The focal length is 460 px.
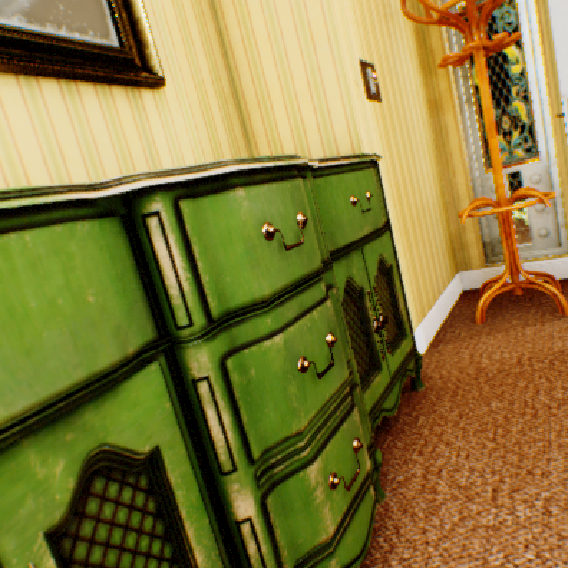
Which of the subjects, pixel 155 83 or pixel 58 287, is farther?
pixel 155 83

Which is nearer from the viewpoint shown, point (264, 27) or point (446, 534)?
point (446, 534)

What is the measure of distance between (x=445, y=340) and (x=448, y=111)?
1.91 m

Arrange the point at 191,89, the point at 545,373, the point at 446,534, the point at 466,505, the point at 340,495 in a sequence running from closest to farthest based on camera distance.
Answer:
the point at 340,495, the point at 446,534, the point at 466,505, the point at 545,373, the point at 191,89

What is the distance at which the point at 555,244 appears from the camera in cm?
366

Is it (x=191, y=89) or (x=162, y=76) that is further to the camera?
(x=191, y=89)

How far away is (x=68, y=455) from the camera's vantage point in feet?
2.40

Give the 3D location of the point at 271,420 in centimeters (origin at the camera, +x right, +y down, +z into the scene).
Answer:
(-3, 32, 105)

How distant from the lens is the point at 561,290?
131 inches

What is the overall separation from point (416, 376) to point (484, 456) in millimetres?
660

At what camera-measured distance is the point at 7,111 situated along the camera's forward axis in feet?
5.04

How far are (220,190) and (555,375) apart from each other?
1.94 m

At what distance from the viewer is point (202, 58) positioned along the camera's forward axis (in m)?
2.46

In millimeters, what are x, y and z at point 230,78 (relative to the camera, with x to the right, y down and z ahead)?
(-310, -1171, 2645)

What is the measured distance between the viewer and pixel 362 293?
185 cm

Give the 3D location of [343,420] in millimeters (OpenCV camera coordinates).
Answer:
(166, 386, 1282)

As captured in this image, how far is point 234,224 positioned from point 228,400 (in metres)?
0.38

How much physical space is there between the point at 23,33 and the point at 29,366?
1.43 m

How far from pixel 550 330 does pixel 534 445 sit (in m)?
1.21

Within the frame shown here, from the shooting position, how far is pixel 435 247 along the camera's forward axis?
3.42m

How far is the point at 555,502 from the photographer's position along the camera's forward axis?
4.60ft

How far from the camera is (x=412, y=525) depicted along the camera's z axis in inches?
57.2

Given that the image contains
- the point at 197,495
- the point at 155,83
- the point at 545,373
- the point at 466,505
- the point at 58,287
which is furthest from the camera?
the point at 545,373
